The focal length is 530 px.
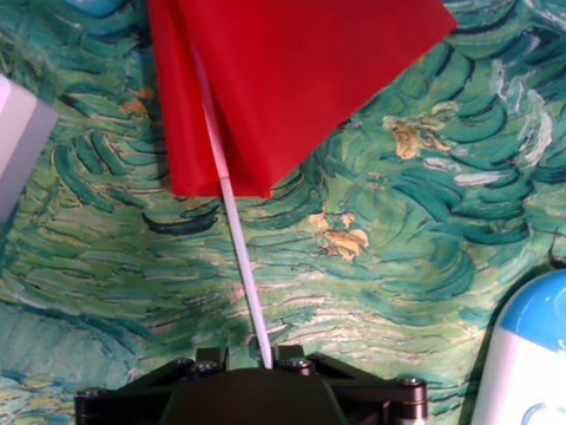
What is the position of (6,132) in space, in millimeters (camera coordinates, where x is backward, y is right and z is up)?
(-235, -124, 36)

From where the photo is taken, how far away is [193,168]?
28.9 cm

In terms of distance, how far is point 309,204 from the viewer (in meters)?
0.31

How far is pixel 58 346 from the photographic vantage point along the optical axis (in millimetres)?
293

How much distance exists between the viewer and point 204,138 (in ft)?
0.96

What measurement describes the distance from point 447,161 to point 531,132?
0.05m

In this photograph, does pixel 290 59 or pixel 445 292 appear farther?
pixel 445 292

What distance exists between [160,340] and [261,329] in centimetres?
5.7

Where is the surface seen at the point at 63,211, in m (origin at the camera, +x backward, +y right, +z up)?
(-0.292, -0.123, 0.000)

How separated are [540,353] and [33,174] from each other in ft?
0.98

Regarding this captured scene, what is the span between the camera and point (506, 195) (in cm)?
32.3

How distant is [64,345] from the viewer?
0.29 metres

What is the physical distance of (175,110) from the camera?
0.29 meters

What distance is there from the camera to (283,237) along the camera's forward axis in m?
0.31

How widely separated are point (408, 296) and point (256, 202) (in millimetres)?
105

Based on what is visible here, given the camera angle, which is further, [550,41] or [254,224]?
[550,41]

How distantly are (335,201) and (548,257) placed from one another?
13.2 cm

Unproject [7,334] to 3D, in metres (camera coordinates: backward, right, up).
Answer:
(-0.289, -0.153, -0.068)

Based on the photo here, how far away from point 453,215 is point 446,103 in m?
0.07

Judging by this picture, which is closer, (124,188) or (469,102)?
(124,188)

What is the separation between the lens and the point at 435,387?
31.6 cm
